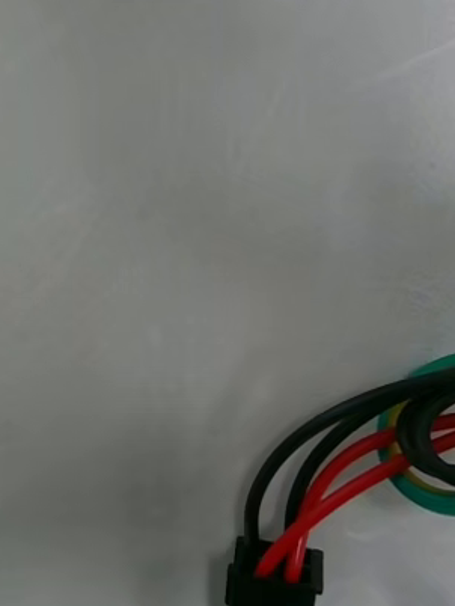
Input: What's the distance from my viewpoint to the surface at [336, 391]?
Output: 9.1 cm
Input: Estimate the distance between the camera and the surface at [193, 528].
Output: 9.4 cm
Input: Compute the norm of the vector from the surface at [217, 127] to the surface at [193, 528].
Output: 6.2 cm
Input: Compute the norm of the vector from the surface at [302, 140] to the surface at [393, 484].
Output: 5.1 cm
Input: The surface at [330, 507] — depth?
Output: 8.6 cm
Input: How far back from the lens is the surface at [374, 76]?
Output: 8.4 cm
